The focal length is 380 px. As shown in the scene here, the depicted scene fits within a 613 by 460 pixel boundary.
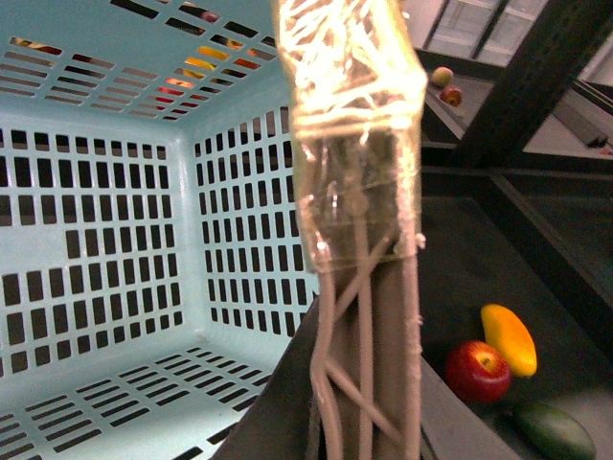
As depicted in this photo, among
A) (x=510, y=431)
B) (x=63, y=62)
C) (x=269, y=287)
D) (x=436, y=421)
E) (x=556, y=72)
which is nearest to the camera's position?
(x=436, y=421)

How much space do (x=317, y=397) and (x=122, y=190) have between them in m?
0.29

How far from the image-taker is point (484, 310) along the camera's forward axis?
2.089 feet

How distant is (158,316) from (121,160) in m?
0.13

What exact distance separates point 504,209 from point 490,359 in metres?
0.48

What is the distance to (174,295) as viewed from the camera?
0.34m

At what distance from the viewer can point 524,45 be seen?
0.77 m

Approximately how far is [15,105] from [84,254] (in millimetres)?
108

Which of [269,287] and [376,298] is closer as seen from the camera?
[376,298]

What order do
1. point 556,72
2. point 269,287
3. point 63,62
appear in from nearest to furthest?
point 63,62
point 269,287
point 556,72

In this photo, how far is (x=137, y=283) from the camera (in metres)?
0.31

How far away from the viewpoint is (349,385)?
2.47 inches

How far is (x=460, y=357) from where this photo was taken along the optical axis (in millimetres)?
494

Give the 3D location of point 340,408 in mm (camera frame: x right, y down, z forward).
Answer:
(6, 29, 64)

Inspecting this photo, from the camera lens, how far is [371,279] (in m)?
0.07

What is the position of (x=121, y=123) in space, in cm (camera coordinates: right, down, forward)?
(-14.4, -8.7, 29.5)

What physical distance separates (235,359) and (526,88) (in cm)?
82.2

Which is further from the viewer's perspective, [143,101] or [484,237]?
[484,237]

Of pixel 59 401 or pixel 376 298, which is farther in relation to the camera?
pixel 59 401

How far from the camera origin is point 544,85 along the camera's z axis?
2.625 feet

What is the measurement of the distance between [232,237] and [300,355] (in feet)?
0.87

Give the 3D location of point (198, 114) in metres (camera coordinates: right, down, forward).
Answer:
(-0.087, -0.097, 0.307)

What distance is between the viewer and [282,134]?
11.03 inches
